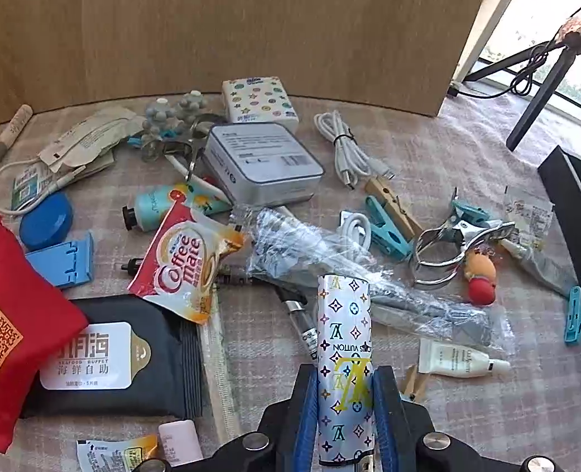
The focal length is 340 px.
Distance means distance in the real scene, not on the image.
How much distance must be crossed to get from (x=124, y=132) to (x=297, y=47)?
171 millimetres

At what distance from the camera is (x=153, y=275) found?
0.639 feet

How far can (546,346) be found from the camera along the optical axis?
0.209m

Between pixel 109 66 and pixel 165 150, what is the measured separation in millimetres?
156

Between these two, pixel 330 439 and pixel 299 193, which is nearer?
pixel 330 439

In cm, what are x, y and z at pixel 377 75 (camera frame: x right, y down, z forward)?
(7.9, -16.4, 31.0)

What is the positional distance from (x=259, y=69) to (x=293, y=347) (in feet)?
0.836

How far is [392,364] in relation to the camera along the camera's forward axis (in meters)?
0.196

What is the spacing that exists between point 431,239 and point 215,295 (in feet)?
0.520

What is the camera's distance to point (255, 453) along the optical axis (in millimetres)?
68

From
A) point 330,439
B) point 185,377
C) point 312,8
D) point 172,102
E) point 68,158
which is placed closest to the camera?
point 330,439

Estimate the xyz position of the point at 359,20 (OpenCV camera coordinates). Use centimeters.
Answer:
(5.4, -20.2, 26.9)

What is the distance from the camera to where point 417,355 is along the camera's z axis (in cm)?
20.0

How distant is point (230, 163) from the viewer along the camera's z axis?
0.212 m

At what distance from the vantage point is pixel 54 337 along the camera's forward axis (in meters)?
0.154

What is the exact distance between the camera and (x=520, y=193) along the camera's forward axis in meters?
0.243

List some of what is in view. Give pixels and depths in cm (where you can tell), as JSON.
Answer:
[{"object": "grey tin box", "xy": [264, 164], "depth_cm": 22.0}, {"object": "white lighter", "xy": [345, 387], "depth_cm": 10.3}, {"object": "clear plastic wrapper", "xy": [312, 251]}, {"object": "black wet-wipe pack", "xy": [119, 359], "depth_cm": 16.9}]

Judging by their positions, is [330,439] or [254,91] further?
[254,91]
